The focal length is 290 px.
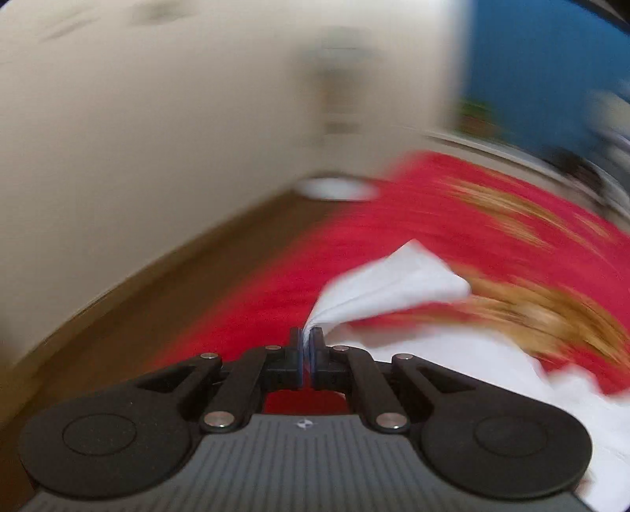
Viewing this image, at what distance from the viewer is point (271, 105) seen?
1.301 m

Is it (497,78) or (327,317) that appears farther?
(497,78)

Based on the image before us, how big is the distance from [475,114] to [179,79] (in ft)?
6.364

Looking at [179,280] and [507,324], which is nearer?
[507,324]

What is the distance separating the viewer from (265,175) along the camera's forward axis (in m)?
1.480

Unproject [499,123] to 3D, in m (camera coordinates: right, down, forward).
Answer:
(1.422, -1.034, 1.651)

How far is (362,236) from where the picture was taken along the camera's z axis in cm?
46.8

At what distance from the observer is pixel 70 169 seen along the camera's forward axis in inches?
25.64

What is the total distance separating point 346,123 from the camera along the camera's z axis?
1.761m

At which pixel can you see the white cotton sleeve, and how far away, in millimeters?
(388, 284), 201 millimeters

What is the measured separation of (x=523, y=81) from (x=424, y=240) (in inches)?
81.61

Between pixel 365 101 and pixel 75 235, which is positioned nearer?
pixel 75 235

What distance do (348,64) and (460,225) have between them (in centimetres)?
137.9

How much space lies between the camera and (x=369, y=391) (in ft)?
0.238

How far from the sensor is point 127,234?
0.940 m

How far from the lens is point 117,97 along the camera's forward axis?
680 mm

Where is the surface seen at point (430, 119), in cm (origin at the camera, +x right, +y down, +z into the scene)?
(78.2, -91.1, 158.3)

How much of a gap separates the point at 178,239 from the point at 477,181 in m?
1.166
